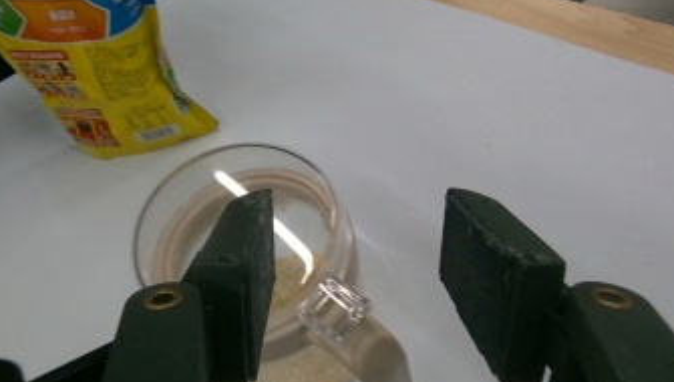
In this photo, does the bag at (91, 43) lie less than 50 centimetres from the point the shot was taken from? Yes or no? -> yes
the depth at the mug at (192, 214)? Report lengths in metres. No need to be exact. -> 0.18 metres
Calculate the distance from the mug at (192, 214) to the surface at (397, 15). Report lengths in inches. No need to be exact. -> 13 inches
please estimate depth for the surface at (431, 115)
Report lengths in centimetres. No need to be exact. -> 33 centimetres
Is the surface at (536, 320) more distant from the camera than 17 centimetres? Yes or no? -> no
